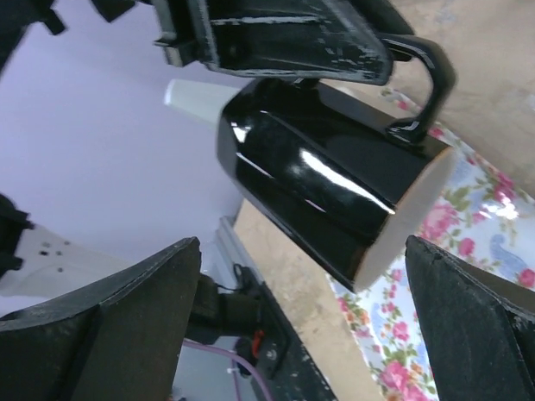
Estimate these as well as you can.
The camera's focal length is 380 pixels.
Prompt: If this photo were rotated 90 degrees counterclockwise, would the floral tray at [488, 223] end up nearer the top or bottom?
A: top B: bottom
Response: A

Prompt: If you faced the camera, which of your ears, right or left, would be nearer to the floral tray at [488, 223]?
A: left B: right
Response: A

